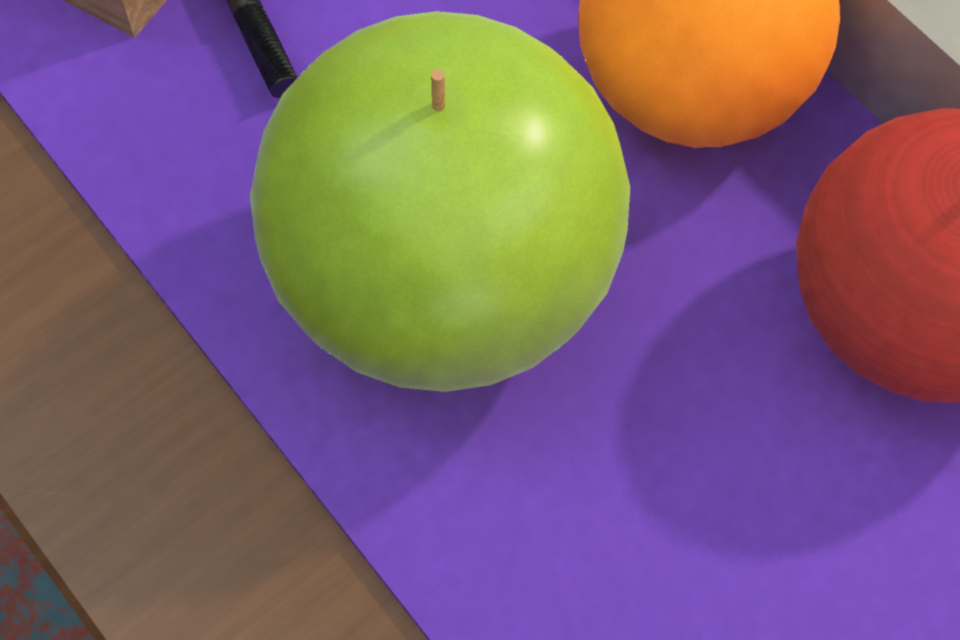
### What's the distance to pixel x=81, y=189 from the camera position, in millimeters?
363

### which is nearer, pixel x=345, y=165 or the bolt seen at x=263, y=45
pixel x=345, y=165

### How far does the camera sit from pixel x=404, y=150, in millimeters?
284

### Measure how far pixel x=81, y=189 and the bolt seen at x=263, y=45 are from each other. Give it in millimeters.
56

